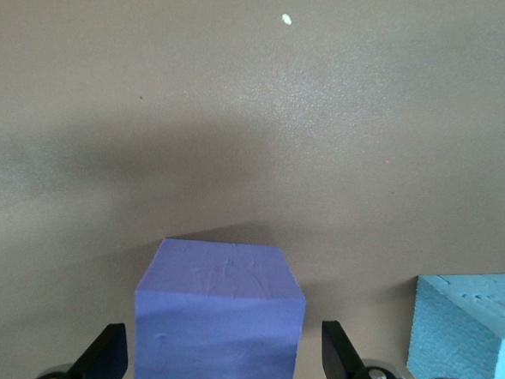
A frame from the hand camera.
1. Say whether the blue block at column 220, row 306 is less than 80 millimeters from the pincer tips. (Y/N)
Y
